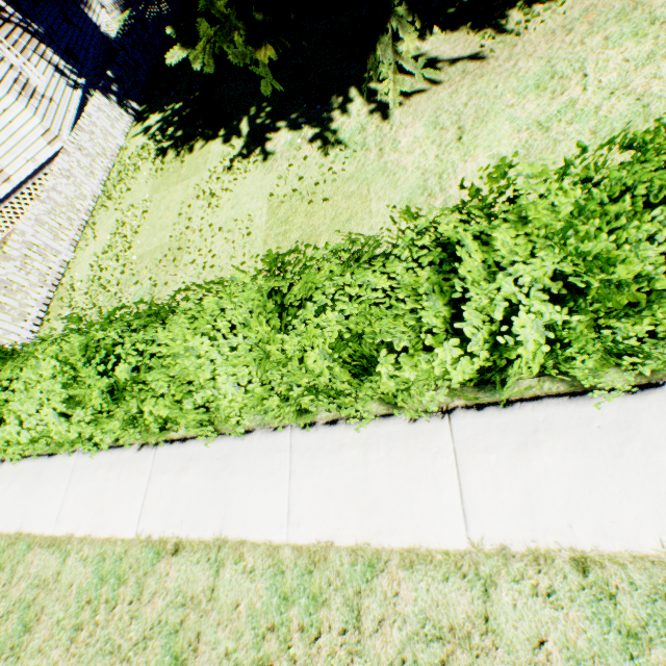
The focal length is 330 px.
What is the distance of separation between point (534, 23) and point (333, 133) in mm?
3541

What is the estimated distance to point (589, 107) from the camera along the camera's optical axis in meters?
4.19

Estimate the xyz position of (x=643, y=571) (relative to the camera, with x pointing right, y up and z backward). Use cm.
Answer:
(214, -164, -229)

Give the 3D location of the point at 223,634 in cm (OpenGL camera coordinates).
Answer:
(-108, -296, -328)

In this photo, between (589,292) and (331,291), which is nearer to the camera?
(589,292)

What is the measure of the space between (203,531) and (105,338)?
2.45 m

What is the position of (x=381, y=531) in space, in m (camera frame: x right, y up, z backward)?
(0.45, -1.83, -3.08)

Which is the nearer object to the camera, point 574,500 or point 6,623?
point 574,500

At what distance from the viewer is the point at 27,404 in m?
3.75

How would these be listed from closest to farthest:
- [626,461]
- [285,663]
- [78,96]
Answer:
[626,461] → [285,663] → [78,96]

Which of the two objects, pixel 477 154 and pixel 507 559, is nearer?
pixel 507 559

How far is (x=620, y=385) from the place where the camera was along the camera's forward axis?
2.62 m

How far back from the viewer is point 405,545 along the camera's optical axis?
2.95 m

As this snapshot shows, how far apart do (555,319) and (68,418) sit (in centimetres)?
474

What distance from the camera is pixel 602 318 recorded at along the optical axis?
226 cm

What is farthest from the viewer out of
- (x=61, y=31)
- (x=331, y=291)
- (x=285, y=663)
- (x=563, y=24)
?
(x=61, y=31)

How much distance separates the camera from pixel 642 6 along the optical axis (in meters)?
4.51

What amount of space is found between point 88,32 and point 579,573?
28.4 m

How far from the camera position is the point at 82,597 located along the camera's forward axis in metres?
4.16

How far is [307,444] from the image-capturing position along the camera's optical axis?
376 centimetres

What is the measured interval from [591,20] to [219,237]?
674 cm

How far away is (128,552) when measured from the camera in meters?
4.16

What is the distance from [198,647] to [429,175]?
6284mm
